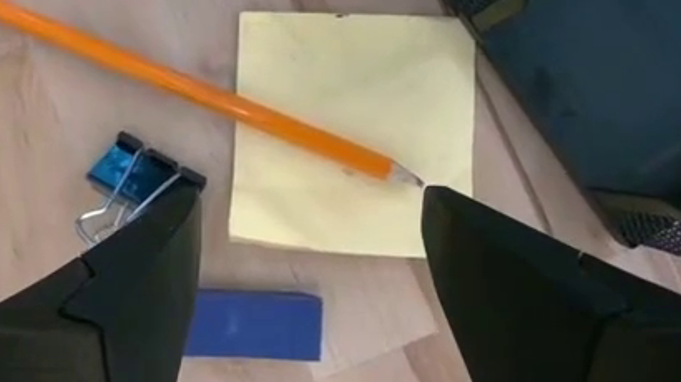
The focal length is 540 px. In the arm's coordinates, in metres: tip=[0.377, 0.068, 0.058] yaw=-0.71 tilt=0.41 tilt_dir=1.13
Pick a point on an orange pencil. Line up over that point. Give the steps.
Orange pencil: at (143, 77)
Spot straight below the gripper: (328, 188)
Offset right in the picture ≈ -0.060 m
Offset up in the picture ≈ 0.036 m
Picture right, in the arm's axes = (cos(yaw), sin(yaw)) = (cos(-0.71), sin(-0.71)) = (0.758, -0.652)
Picture up, in the arm's axes = (-sin(yaw), cos(yaw)) = (0.652, 0.758)
Move = offset right × picture right + offset up × picture up = -0.060 × (0.758, -0.652) + 0.036 × (0.652, 0.758) = (-0.022, 0.066) m
New position = tip + move = (0.377, 0.068) + (-0.022, 0.066) = (0.355, 0.134) m
Distance to move = √((-0.022)² + 0.066²) = 0.070 m
Lined up before moving (within 0.02 m)? 0.070 ≥ 0.02, so no
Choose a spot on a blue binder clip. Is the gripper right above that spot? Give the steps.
Blue binder clip: at (133, 183)
Spot straight below the gripper: (328, 188)
Offset right in the picture ≈ -0.061 m
Offset up in the picture ≈ 0.002 m
Picture right, in the arm's axes = (cos(yaw), sin(yaw)) = (cos(-0.71), sin(-0.71)) = (0.758, -0.652)
Picture up, in the arm's axes = (-sin(yaw), cos(yaw)) = (0.652, 0.758)
Move = offset right × picture right + offset up × picture up = -0.061 × (0.758, -0.652) + 0.002 × (0.652, 0.758) = (-0.045, 0.041) m
New position = tip + move = (0.377, 0.068) + (-0.045, 0.041) = (0.332, 0.109) m
Distance to move = √((-0.045)² + 0.041²) = 0.061 m
Lined up (within 0.02 m)? 0.061 ≥ 0.02, so no
